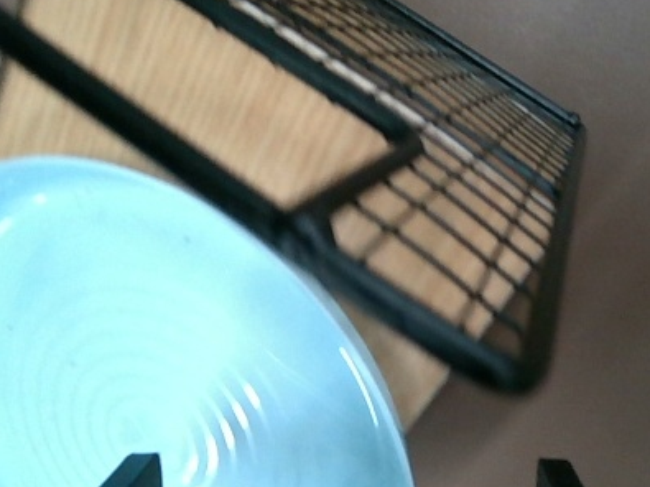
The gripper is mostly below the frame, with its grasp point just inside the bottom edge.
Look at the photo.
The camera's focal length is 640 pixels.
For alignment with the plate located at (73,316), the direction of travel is left.
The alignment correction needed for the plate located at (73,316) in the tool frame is 8.7 cm left and 3.3 cm up.
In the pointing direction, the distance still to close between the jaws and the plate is 3.4 cm.
